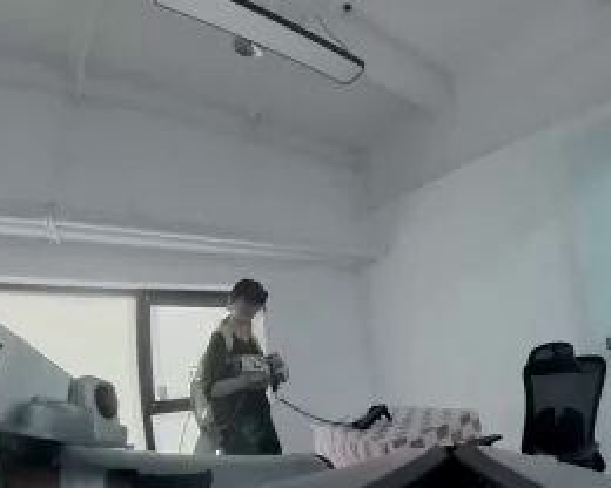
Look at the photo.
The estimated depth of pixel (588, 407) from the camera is 3.9 ft.
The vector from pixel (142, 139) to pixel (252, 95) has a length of 3.1 ft.
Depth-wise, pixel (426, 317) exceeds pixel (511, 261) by 2.1 ft.
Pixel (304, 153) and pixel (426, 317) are 6.4 ft apart.
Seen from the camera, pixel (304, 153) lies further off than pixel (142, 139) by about 2.1 ft.
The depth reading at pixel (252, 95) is 10.2 ft.
